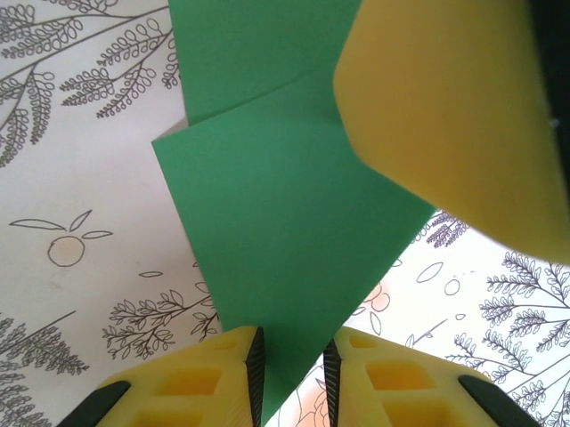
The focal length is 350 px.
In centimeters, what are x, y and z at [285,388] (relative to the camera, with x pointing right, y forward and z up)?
(-0.1, 10.1, -5.1)

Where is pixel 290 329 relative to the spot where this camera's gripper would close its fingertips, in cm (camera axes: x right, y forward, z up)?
(-0.1, 0.2, 0.3)

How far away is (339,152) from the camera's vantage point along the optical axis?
9.1 centimetres

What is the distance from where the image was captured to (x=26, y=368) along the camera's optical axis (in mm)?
89

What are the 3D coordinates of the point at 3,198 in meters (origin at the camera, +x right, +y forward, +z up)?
(-0.069, 0.084, 0.004)

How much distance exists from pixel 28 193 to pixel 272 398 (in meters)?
0.086

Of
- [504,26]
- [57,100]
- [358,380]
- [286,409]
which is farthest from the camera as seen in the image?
[286,409]

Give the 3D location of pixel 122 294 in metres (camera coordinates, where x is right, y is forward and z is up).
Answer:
(-0.045, 0.093, -0.022)

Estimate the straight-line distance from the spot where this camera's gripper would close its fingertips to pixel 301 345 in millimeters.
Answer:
4

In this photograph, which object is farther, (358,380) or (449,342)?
(449,342)

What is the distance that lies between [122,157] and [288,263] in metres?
0.051

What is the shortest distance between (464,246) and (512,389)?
63mm

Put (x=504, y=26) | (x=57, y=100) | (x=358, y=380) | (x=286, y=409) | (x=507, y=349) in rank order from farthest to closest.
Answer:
(x=507, y=349) > (x=286, y=409) > (x=57, y=100) > (x=358, y=380) > (x=504, y=26)

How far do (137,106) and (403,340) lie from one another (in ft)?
0.360

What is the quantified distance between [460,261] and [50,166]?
12.7 centimetres

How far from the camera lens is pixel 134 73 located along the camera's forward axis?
0.088 m

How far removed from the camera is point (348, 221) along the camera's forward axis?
91mm

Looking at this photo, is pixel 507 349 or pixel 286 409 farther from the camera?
pixel 507 349

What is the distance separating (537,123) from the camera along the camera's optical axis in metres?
0.026

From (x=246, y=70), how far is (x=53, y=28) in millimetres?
47

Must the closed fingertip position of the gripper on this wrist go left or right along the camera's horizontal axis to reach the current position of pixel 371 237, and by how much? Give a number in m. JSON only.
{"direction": "right", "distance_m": 0.020}

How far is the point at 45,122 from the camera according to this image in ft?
0.276

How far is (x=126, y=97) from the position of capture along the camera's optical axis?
0.088 meters

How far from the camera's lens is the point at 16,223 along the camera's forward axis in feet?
0.278

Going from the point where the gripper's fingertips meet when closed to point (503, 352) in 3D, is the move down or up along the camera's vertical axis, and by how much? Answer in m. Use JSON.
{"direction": "down", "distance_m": 0.018}

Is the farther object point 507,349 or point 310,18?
point 507,349

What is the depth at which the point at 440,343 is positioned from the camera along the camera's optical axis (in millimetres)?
122
